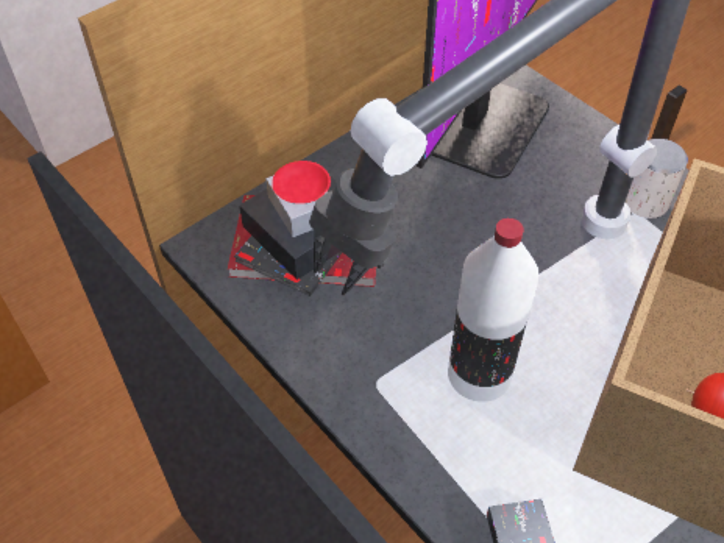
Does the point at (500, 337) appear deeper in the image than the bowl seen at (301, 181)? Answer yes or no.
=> No
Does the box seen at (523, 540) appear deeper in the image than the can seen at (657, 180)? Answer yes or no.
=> No
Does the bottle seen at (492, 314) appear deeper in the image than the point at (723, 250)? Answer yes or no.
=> No
